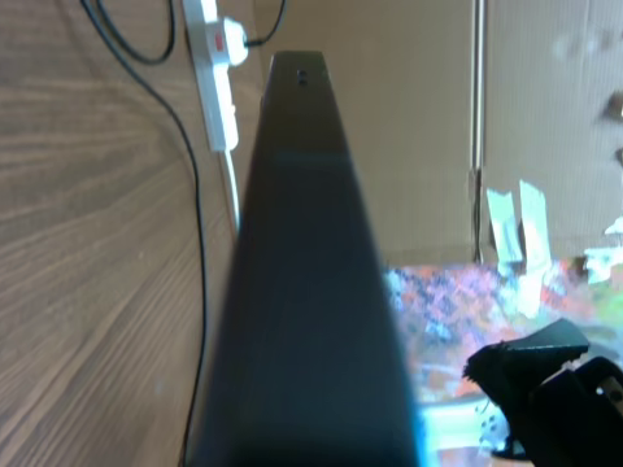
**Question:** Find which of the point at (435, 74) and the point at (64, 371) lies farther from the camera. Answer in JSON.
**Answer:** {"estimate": "point at (435, 74)"}

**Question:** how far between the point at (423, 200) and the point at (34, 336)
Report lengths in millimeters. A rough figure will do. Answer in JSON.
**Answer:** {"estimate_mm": 828}

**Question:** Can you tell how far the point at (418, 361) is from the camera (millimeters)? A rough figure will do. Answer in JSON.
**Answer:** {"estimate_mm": 1094}

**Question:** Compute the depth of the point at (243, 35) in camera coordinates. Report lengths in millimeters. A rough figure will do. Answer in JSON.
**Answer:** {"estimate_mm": 511}

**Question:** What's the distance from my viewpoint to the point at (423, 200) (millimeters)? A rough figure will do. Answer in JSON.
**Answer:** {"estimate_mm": 943}

